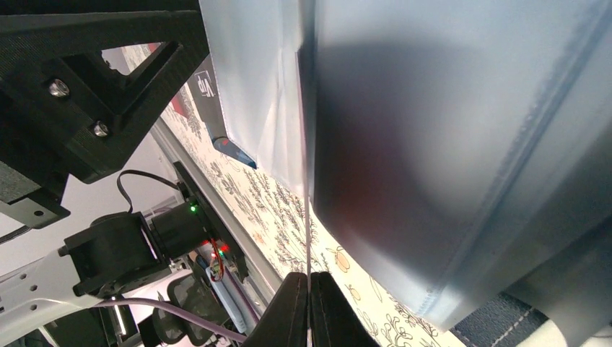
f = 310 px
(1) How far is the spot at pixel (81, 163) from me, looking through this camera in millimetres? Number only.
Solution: 136
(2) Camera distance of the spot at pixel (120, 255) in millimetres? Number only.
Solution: 332
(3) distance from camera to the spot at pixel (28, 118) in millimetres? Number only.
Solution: 115
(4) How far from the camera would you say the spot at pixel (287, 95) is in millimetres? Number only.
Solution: 98
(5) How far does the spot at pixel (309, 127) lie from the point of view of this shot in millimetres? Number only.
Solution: 95
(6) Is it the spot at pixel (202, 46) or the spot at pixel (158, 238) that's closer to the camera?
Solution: spot at pixel (202, 46)
